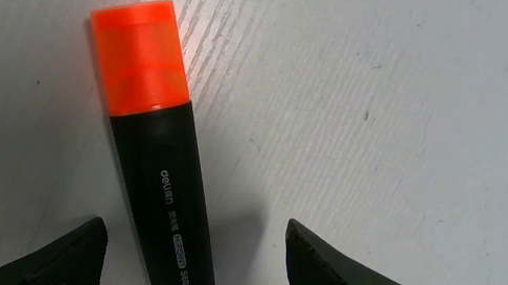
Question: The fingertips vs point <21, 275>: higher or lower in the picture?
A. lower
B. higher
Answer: B

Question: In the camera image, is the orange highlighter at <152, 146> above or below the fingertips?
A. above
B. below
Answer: A

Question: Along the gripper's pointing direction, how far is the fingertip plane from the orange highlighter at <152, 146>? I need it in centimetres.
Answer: 1.1 centimetres

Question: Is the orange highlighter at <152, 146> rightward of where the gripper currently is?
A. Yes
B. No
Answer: B

